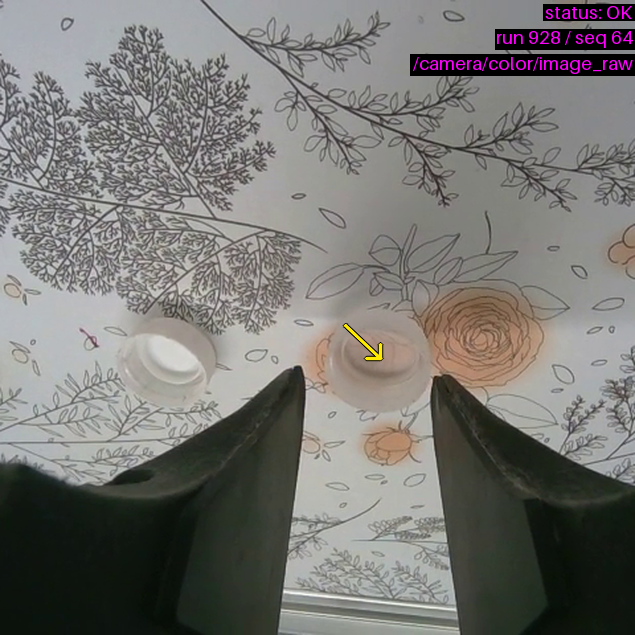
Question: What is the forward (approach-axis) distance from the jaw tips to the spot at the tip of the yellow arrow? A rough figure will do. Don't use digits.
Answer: two centimetres

